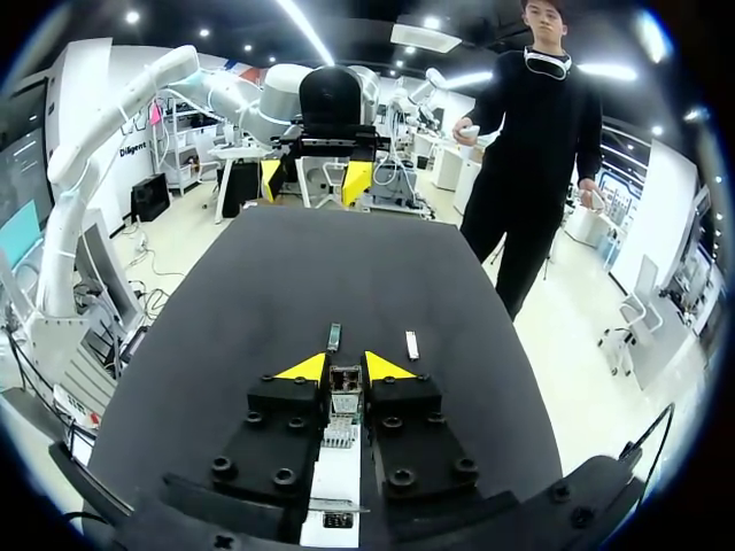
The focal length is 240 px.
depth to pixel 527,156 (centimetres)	63.4
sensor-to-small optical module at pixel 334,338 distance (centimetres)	35.2
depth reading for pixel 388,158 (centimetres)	229.6
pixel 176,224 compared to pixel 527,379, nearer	pixel 527,379
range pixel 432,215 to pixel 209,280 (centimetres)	261.2
